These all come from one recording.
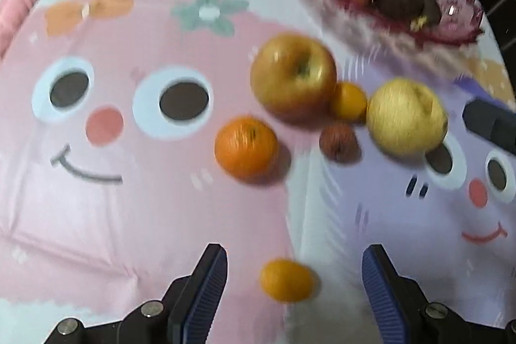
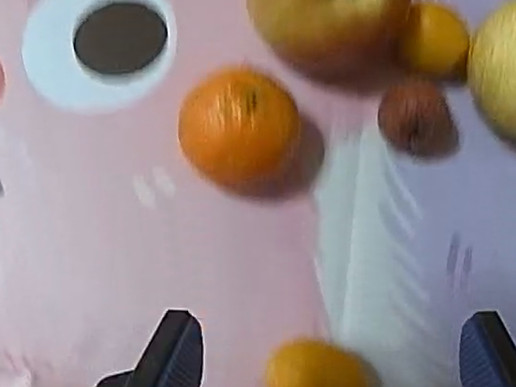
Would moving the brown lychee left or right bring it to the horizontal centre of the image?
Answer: Left
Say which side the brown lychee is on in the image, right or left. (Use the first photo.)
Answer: Right
